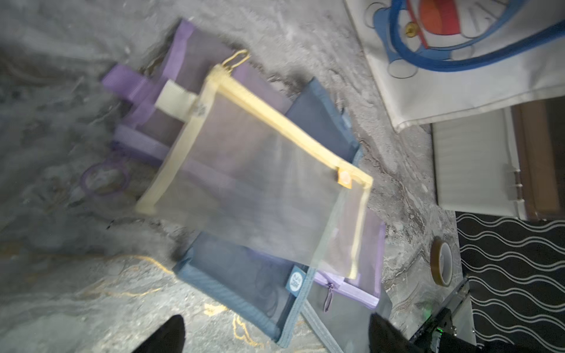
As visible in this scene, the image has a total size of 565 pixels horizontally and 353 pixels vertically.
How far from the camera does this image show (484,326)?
509mm

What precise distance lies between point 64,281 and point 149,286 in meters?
0.05

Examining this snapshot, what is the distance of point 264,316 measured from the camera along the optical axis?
16.8 centimetres

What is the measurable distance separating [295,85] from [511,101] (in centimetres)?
26.8

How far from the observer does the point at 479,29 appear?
8.61 inches

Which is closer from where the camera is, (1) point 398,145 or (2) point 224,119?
(2) point 224,119

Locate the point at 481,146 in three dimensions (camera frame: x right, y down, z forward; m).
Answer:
(0.374, -0.035, 0.363)

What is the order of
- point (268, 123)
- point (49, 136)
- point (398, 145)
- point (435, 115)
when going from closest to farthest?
point (49, 136) → point (268, 123) → point (435, 115) → point (398, 145)

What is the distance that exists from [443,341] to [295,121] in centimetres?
46.1

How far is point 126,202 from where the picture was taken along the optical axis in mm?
135

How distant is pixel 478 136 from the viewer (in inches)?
14.41

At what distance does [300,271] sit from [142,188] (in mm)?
149

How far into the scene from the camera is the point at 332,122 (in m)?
0.25

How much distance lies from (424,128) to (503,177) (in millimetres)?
148

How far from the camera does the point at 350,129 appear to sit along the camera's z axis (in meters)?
0.27

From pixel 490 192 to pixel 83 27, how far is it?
568 millimetres

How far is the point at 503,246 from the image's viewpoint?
463 mm

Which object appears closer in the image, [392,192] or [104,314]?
[104,314]

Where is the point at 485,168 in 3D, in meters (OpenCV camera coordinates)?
(0.379, 0.002, 0.360)

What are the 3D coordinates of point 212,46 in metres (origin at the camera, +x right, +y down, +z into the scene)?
(-0.054, -0.093, 0.162)

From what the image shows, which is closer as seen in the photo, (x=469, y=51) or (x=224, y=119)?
(x=224, y=119)

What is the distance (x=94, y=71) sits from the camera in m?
0.12

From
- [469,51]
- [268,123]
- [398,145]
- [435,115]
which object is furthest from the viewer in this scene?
[398,145]
